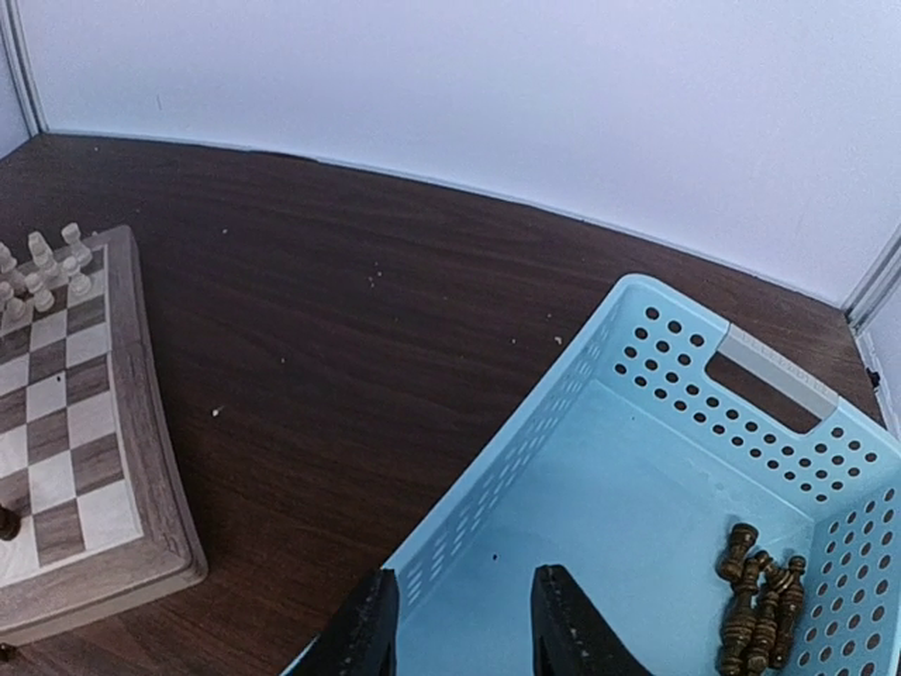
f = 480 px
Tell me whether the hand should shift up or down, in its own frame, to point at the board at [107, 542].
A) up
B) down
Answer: B
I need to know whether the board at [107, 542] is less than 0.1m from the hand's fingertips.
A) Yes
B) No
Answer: B
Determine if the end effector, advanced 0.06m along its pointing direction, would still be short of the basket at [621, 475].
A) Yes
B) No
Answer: A
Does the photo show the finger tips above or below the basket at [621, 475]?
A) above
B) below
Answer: B
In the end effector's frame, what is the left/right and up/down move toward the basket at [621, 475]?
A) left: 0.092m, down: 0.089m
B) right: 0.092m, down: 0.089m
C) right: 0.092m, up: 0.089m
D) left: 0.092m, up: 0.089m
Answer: B
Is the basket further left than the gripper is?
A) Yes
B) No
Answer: B
